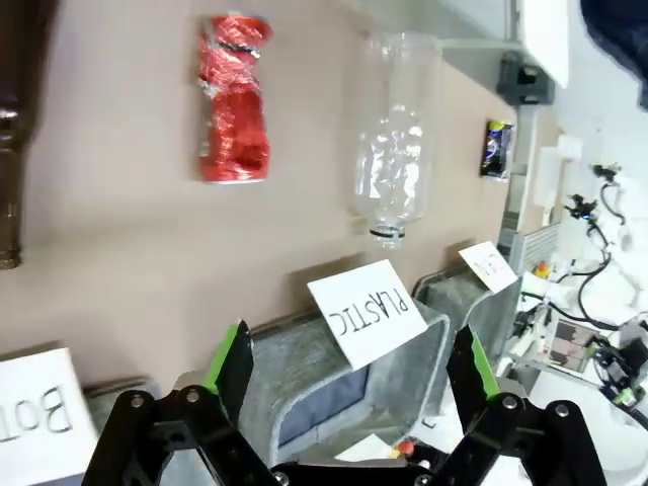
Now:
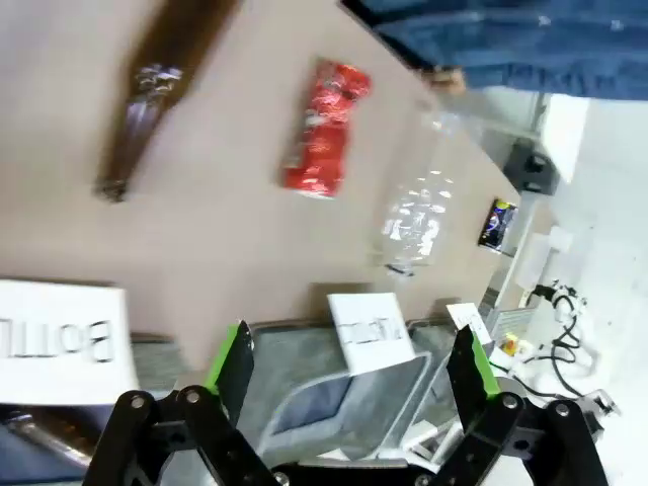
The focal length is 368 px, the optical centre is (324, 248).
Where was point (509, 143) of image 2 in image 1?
[493, 59]
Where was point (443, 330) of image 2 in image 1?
[461, 280]
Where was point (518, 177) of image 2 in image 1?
[513, 92]
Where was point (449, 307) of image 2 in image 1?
[461, 253]
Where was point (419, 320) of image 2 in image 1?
[432, 275]
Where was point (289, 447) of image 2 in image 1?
[319, 443]
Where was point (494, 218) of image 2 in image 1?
[491, 142]
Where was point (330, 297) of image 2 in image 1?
[311, 285]
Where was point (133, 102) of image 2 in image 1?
out of view
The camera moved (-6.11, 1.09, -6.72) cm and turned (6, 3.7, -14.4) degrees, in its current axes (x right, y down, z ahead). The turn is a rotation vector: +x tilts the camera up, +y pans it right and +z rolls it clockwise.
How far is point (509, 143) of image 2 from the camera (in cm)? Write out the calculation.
Match in image 1: (493, 59)
Lens distortion: too large to triangulate
Estimated depth ≈ 287.7 cm
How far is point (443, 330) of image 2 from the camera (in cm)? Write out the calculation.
Match in image 1: (461, 280)
Lens distortion: too large to triangulate
Estimated depth ≈ 66.5 cm
